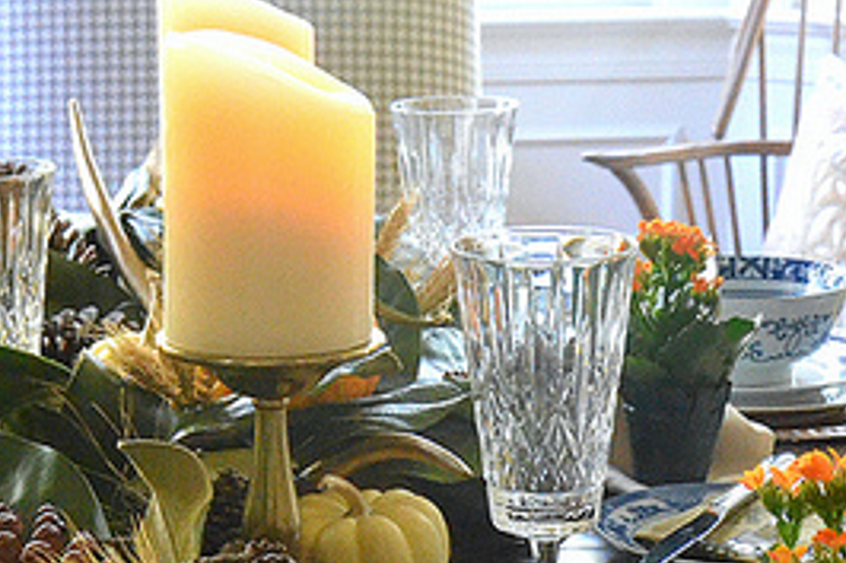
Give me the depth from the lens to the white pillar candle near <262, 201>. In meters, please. 1.46 metres
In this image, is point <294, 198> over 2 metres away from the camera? No
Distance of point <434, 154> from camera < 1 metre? No
